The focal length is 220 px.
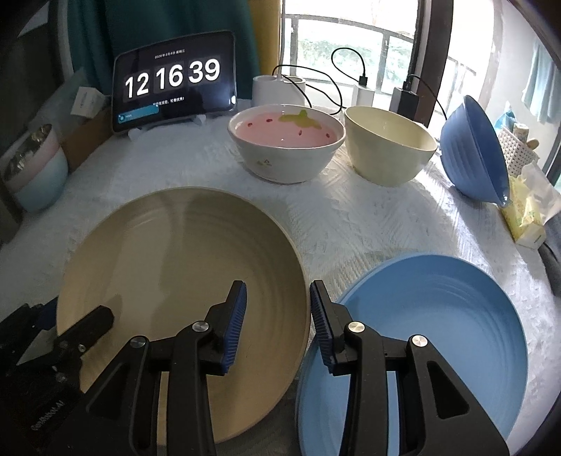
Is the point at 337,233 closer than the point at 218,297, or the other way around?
the point at 218,297

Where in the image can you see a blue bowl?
(473, 154)

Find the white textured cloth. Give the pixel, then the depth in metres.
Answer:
[351, 217], 0.195 metres

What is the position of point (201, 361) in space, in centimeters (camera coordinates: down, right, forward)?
(4.7, -2.7, 6.2)

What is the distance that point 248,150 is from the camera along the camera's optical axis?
7.04 inches

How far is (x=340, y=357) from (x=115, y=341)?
149 mm

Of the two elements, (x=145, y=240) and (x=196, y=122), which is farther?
(x=196, y=122)

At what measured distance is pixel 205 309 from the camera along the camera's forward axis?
0.441ft

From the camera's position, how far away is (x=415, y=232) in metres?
0.18

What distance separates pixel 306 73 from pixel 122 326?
6.576 ft

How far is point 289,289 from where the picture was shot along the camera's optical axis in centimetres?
12.9

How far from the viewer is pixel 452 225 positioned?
0.628ft

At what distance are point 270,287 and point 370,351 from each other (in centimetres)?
8.5

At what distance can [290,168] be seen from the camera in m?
0.18

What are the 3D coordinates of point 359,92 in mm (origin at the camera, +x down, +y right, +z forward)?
(-213, 128, 269)

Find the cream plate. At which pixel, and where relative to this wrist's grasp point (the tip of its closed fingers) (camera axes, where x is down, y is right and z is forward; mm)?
[175, 277], offset (0, -78, 19)

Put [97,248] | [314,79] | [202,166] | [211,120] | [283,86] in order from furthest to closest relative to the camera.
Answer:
[314,79], [211,120], [283,86], [202,166], [97,248]

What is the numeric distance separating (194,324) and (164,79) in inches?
16.02

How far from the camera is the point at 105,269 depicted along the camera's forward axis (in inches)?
5.40

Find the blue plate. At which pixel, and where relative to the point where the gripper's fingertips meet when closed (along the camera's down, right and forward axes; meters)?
(447, 324), offset (0.039, 0.133, -0.011)

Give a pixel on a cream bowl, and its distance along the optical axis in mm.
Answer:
[389,147], 176 mm

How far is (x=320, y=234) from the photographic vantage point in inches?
7.13
